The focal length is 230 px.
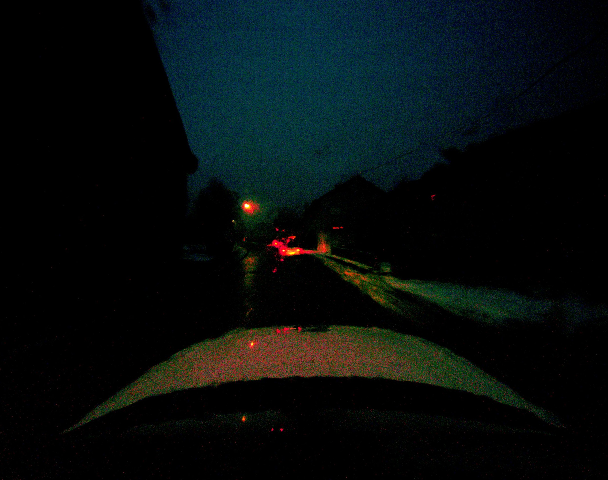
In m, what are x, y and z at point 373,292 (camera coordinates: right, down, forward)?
(1.80, 1.48, 6.31)

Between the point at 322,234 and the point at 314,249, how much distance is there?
3.25 meters

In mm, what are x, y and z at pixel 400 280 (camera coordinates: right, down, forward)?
(3078, 1398, 7613)

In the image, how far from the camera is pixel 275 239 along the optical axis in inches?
1268

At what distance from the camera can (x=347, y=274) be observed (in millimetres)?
9428

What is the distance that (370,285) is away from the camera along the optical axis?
276 inches

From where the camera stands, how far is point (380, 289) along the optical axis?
647 cm

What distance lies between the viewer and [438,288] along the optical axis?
683 cm

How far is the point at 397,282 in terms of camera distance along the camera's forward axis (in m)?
7.34

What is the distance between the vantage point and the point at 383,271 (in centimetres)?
1040

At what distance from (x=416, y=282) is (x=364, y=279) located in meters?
1.73

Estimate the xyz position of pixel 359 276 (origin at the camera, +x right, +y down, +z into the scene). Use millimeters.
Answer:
(1916, 1413, 8568)

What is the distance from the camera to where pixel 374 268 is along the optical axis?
10.6m

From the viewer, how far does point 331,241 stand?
23295 mm
